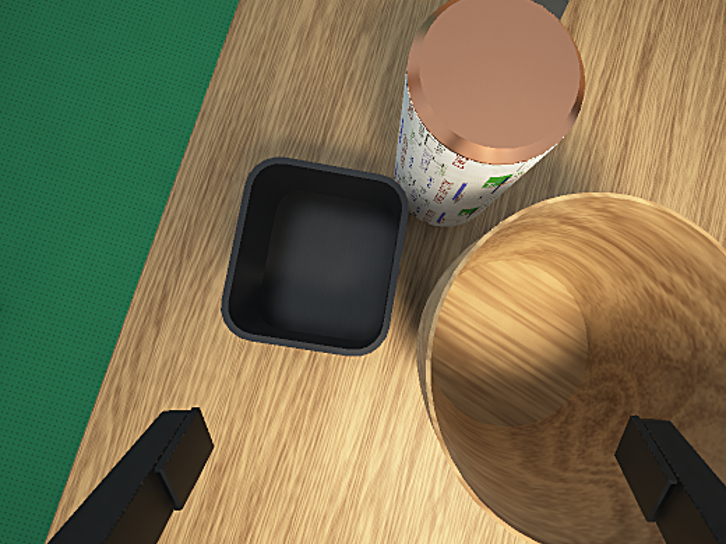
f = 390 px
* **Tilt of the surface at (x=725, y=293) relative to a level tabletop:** 90 deg
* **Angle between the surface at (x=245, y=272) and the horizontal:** 90 deg
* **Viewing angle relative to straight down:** 5 deg
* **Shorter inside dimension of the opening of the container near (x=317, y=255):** 7.7 cm
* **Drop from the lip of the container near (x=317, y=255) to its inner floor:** 4.9 cm
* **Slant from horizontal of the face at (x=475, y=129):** 0 deg
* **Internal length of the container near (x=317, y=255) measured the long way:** 8.8 cm
